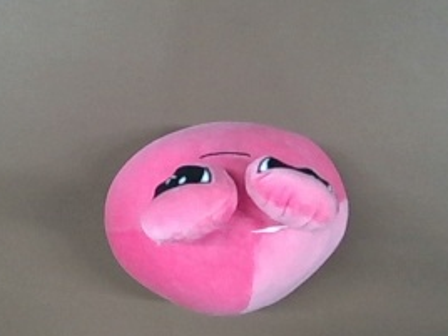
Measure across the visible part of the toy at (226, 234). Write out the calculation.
True size ~ 13.8 cm
Edges: (226, 122), (226, 313)
Size in pixels = 313 - 122 = 191 px
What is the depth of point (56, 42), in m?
0.554
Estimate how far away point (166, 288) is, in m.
0.469
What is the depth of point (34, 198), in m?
0.576
